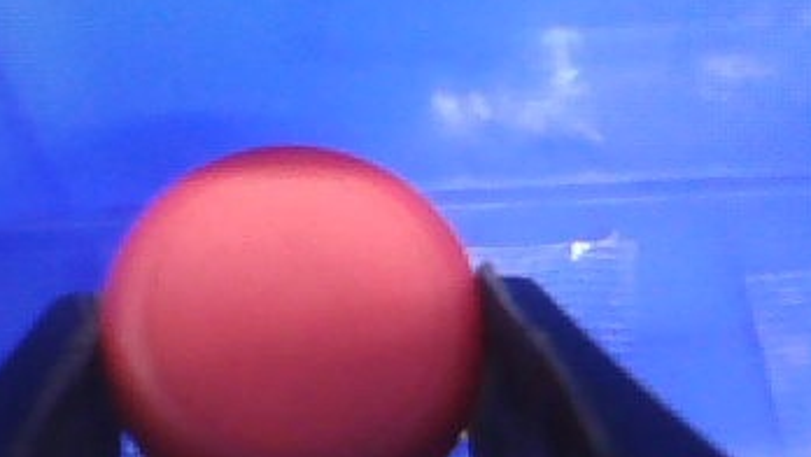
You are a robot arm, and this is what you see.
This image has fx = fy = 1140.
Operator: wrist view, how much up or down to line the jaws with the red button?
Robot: 14 mm up
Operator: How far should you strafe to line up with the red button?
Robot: 1 mm left
